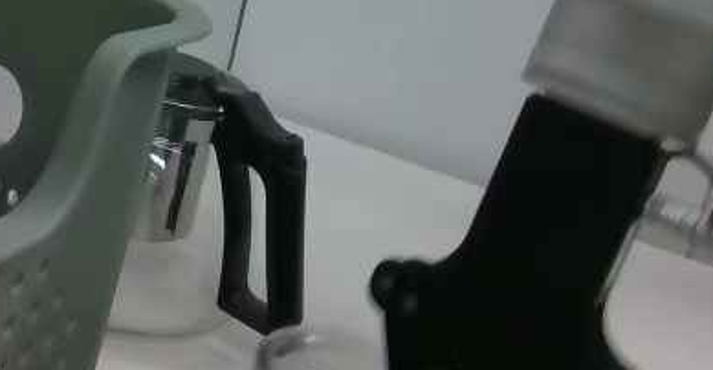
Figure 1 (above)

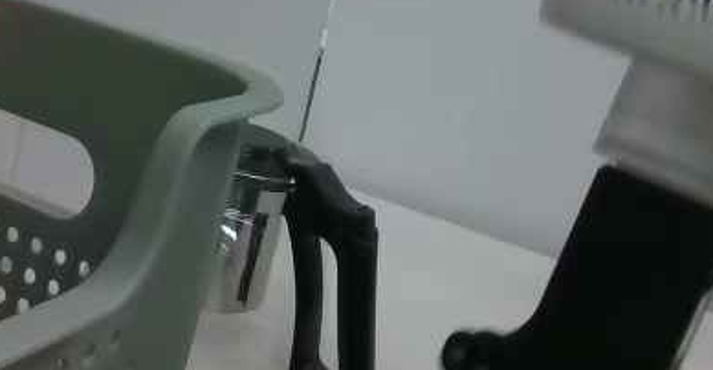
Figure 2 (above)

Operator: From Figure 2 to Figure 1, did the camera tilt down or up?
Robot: down
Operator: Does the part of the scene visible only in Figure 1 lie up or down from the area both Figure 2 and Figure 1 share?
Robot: down
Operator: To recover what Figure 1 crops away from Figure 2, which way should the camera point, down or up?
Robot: up
